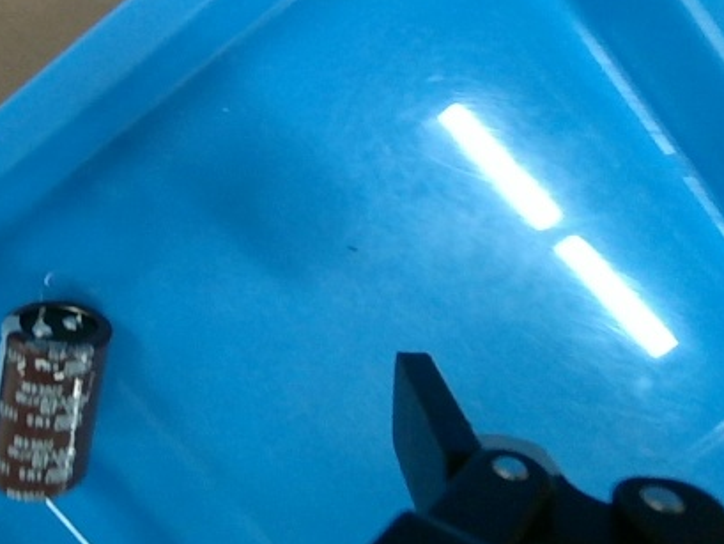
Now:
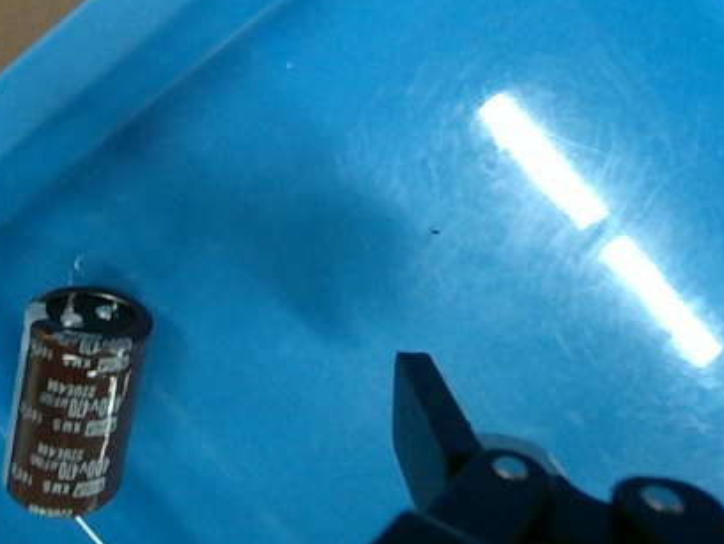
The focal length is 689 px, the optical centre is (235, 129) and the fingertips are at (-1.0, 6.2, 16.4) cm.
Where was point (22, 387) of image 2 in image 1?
[0, 388]
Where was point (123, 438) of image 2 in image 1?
[88, 431]
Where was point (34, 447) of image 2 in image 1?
[11, 440]
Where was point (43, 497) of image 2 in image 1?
[19, 483]
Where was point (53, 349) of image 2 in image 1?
[26, 356]
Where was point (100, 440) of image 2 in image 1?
[67, 433]
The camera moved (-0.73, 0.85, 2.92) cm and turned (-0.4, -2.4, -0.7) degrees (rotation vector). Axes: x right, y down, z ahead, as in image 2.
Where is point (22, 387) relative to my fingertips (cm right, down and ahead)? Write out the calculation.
Match in image 1: (0, 388)
Lens distortion: small, but the point shifts too little to triangulate reliably
Depth ≈ 15.8 cm
Right of the camera = (x - centre x) × depth / focal length = (22 - 235) × 15.8 / 689 = -4.9 cm
Down from the camera = (y - centre y) × depth / focal length = (387 - 129) × 15.8 / 689 = 5.9 cm
From the fingertips = (right, down, depth) - fingertips = (-4.9, 5.9, 15.8) - (-1.0, 6.2, 16.4) = (-3.9, -0.3, -0.6) cm
Between the fingers? maybe
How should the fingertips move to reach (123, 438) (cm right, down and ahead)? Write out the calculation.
Match in image 1: (88, 431)
Lens distortion: small
Without the rotation = (88, 431) rotated by (0.4, 2.4, 0.7) degrees = (115, 421)
Shift in y = 421 - 438 = -17 px
Pixels from centre = 421 - 129 = 292 px
Depth = (focal length × move down - pixels from centre × move ahead) / shift = (689 × 0.85 - 292 × 2.92) / (-17) = (585.65 - 852.64) / (-17) = -266.99 / (-17) = 15.7 cm
Right of the camera = (x - centre x) × depth / focal length = (123 - 235) × 15.7 / 689 = -2.6 cm
Down from the camera = (y - centre y) × depth / focal length = (438 - 129) × 15.7 / 689 = 7.0 cm
From the fingertips = (right, down, depth) - fingertips = (-2.6, 7.0, 15.7) - (-1.0, 6.2, 16.4) = (-1.6, 0.8, -0.7) cm
Between the fingers? yes
